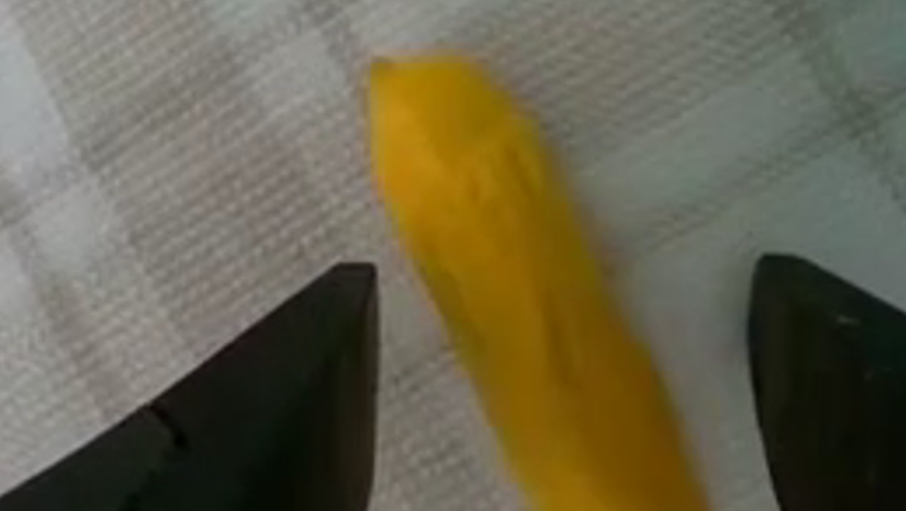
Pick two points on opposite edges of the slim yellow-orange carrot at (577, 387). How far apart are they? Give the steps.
True span ≈ 1.5 cm
Edges: (495, 427), (646, 354)
Apparent span = √((646 - 495)² + (427 - 354)²) = 168 px
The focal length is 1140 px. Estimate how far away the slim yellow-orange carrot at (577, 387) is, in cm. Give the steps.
Distance from the camera = focal length × true span / apparent span = 1140 × 1.5 / 168 = 10.2 cm
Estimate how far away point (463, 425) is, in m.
0.11
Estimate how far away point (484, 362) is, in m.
0.10
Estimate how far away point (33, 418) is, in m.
0.11
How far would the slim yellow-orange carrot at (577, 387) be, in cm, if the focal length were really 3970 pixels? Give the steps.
Distance from the camera = focal length × true span / apparent span = 3970 × 1.5 / 168 = 35.4 cm
